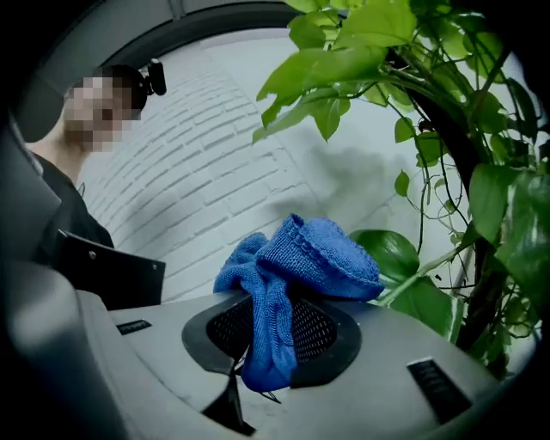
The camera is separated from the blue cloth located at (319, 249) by 0.07 m.
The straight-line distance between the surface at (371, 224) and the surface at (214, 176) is 0.55 m.
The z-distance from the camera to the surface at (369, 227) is 0.40 m.
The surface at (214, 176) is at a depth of 0.38 m.
